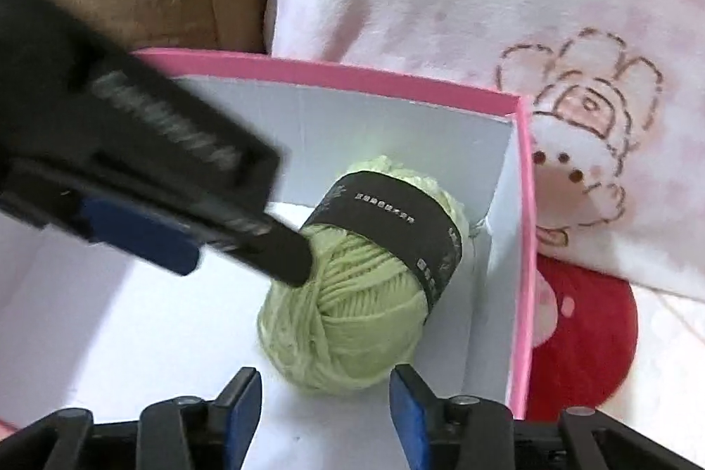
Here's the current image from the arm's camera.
What width must the gripper clear to close on the green yarn skein at (334, 334), in inches? No need to be exact. Tell me briefly.
Around 3 inches, I'd say.
What depth does the camera see the green yarn skein at (334, 334) at, in inches? No need to be exact. Answer in a sentence.
The camera is 8 inches from the green yarn skein at (334, 334).
